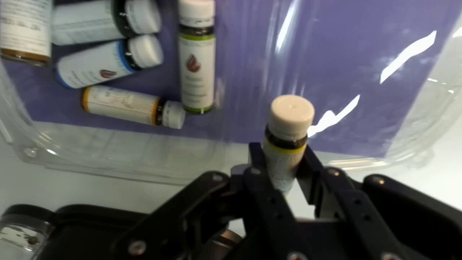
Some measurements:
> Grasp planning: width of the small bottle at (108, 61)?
23 millimeters
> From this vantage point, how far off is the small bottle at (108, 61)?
177 millimeters
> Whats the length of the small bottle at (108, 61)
79 millimeters
